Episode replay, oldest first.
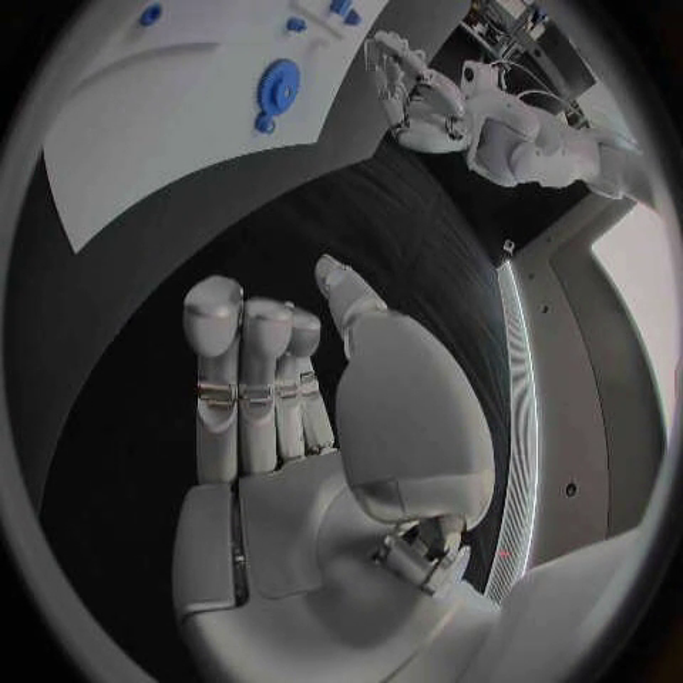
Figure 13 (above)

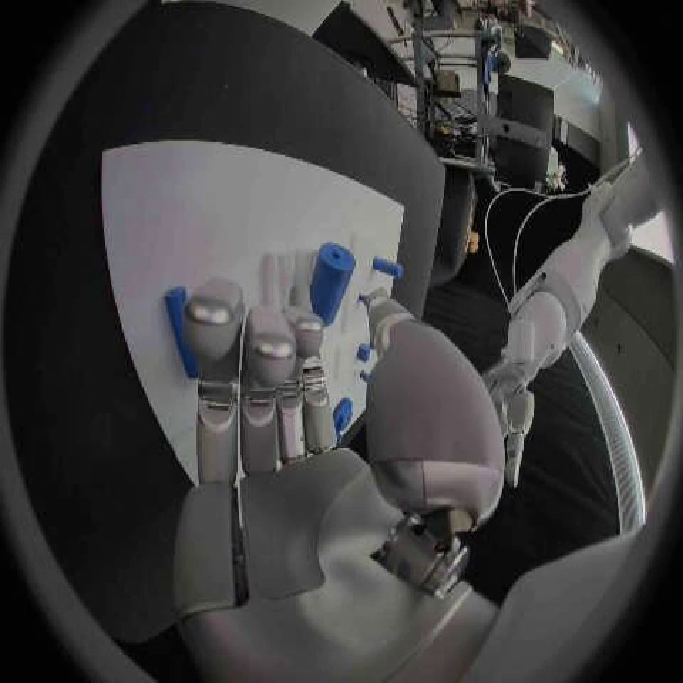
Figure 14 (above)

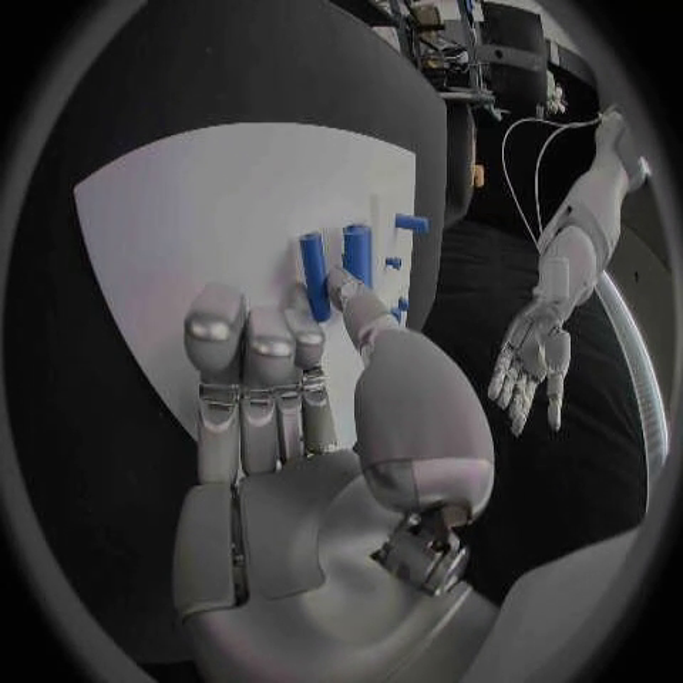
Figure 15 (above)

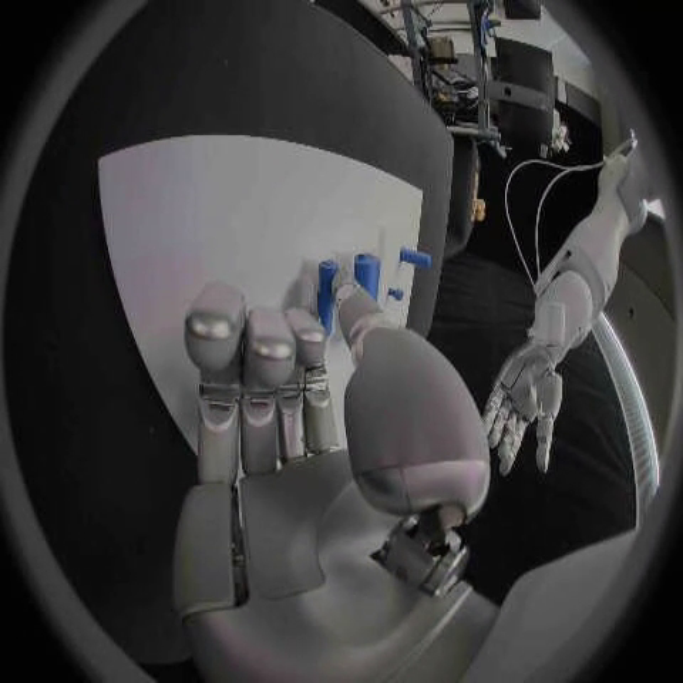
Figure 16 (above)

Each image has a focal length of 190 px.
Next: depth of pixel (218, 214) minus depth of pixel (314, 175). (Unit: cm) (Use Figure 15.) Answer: -4.0 centimetres
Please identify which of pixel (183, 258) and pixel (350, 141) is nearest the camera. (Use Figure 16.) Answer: pixel (183, 258)
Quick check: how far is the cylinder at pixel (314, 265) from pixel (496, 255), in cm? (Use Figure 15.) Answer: 232.7 centimetres
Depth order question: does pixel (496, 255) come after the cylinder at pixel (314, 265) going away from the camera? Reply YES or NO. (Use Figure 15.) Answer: YES
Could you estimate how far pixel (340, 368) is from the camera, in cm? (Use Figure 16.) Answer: 20.1 centimetres
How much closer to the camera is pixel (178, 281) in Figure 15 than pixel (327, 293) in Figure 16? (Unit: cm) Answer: 5.9 centimetres
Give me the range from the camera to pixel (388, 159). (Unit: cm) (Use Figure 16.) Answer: 17.3 centimetres
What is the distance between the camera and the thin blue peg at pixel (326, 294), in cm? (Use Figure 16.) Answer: 13.5 centimetres
